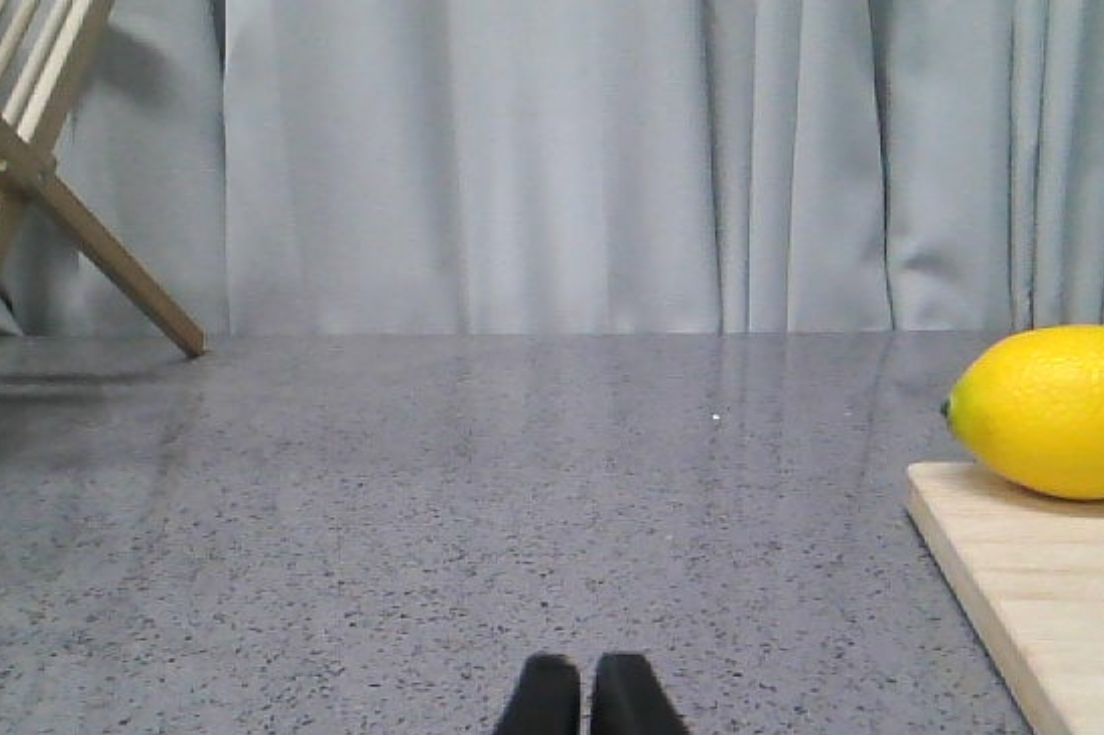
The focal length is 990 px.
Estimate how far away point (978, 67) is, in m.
0.650
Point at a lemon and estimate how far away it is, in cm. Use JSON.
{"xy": [1080, 411], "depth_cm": 34.4}
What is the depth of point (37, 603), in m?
0.360
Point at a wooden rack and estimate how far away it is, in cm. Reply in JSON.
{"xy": [23, 184], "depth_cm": 50.5}
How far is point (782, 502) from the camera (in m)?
0.427
